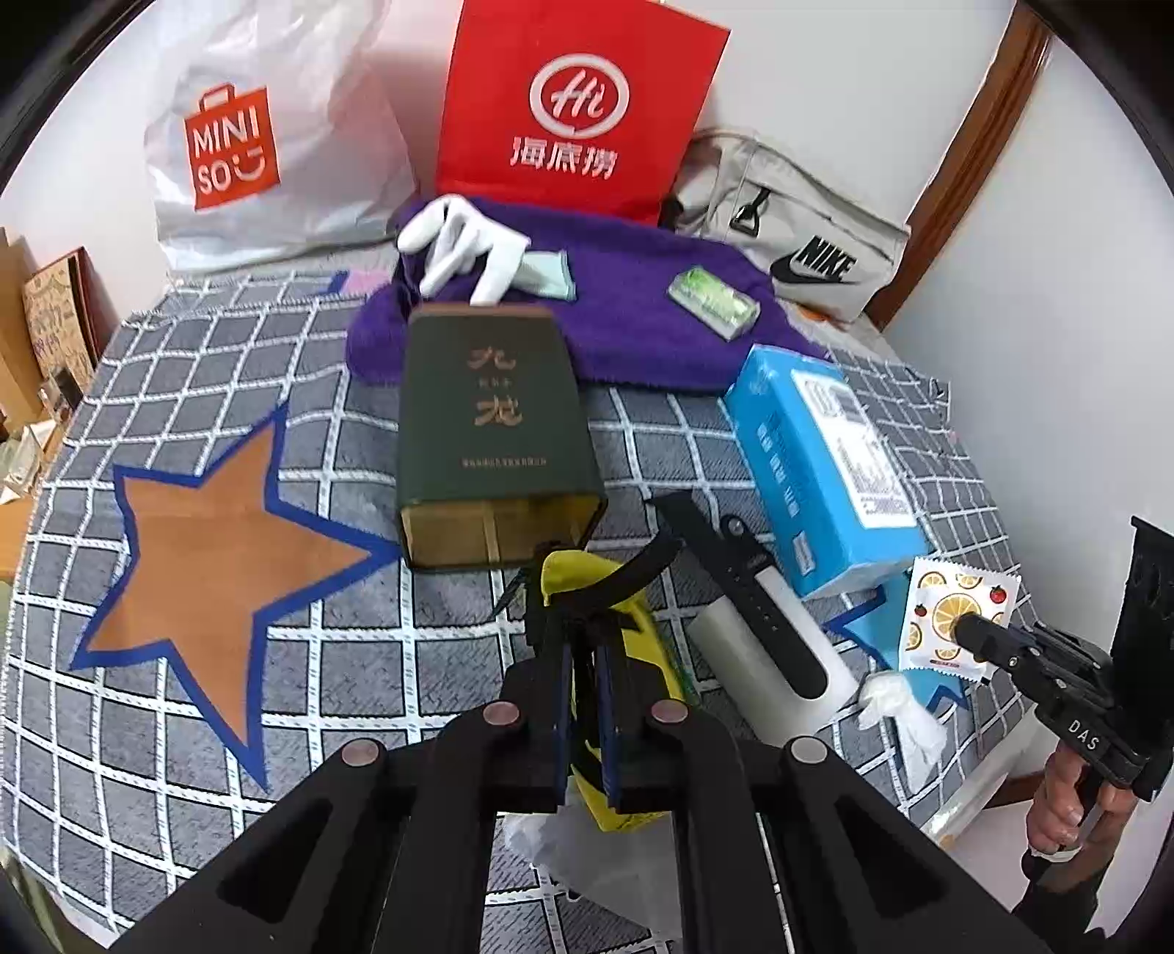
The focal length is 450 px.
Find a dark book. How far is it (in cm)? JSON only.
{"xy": [499, 472], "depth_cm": 15.8}
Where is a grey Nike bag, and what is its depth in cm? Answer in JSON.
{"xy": [825, 249], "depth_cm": 39.7}
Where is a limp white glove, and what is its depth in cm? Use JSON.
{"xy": [462, 233], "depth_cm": 25.8}
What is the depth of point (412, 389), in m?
0.171
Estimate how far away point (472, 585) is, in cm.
19.8
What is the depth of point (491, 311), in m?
0.208
